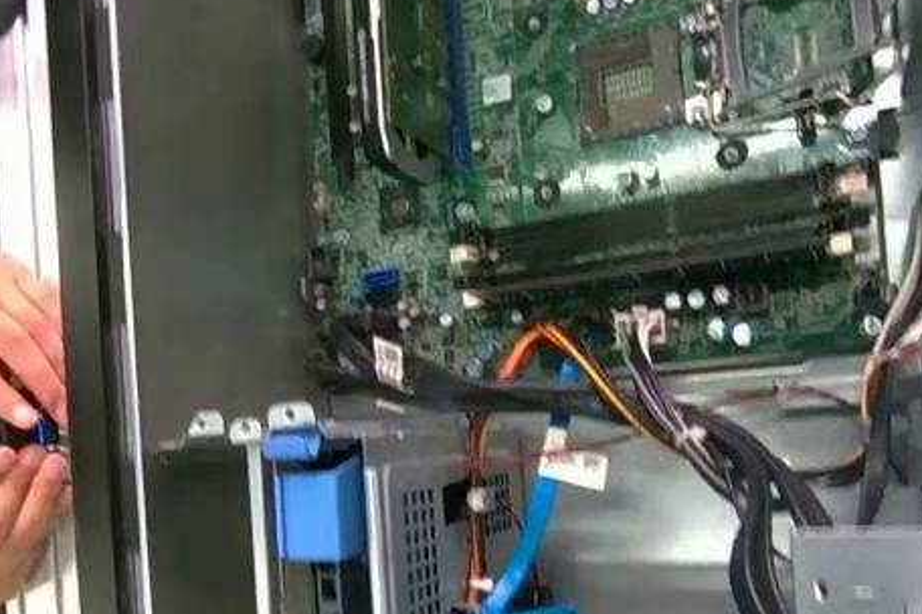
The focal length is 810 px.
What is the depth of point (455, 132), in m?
0.360
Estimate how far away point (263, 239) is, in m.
0.368
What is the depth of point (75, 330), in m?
0.271
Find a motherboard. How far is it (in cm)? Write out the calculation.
Pixel: (597, 136)
Opposite edges: (316, 156), (880, 156)
Apparent size = 880 − 316 = 564 px
True size ≈ 24.9 cm
Distance = focal length × true size ÷ apparent size = 810 × 24.9 ÷ 564 = 35.8 cm
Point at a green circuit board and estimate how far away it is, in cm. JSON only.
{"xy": [571, 87], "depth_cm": 34.6}
